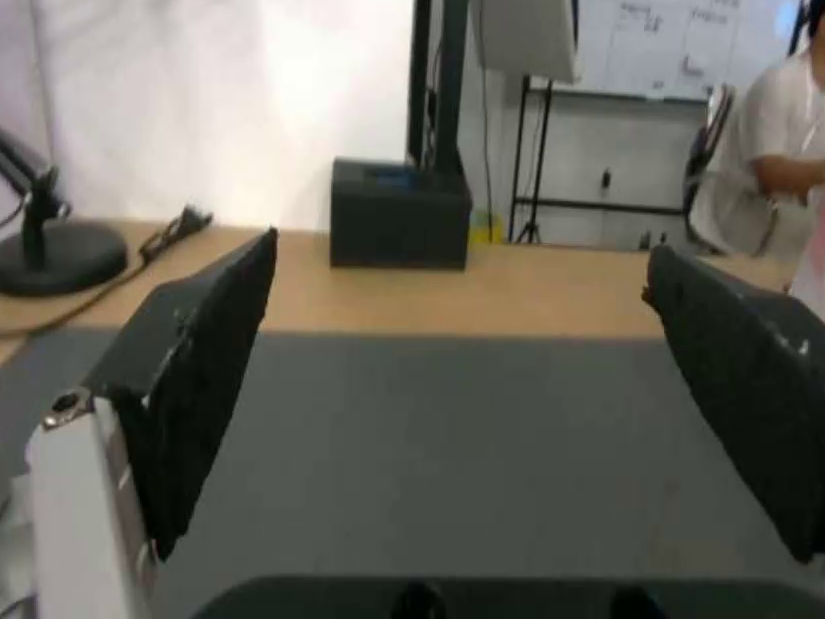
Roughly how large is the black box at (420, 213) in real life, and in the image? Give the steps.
Real size ~ 19.5 cm
Opposite edges: (331, 212), (469, 215)
Apparent size = sqrt((469 - 331)**2 + (215 - 212)**2) = 138 px
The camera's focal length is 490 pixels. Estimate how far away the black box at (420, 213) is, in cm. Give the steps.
Distance from the camera = focal length * real size / apparent size = 490 * 19.5 / 138 = 69.2 cm
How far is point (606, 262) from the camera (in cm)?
81.6
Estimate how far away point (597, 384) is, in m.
0.525
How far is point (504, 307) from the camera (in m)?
0.649
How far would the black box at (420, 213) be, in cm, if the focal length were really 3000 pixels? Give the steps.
Distance from the camera = focal length * real size / apparent size = 3000 * 19.5 / 138 = 423.9 cm
